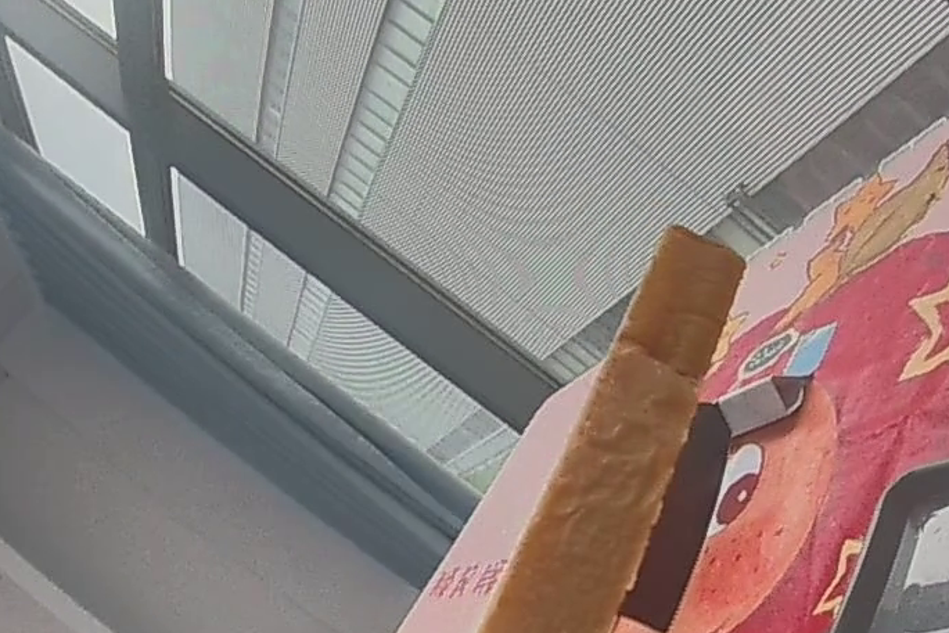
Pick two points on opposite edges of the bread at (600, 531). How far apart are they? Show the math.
Actual span ≈ 1.3 cm
Edges: (537, 504), (646, 552)
Span in the image = √((646 - 537)² + (552 - 504)²) = 119 px
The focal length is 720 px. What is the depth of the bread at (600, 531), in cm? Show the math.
Depth = focal length × actual span / span in the image = 720 × 1.3 / 119 = 7.9 cm
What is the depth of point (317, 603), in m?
3.784
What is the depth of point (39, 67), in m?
2.140
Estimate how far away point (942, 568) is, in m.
0.236
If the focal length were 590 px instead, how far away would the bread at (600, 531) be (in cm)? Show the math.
Depth = focal length × actual span / span in the image = 590 × 1.3 / 119 = 6.4 cm
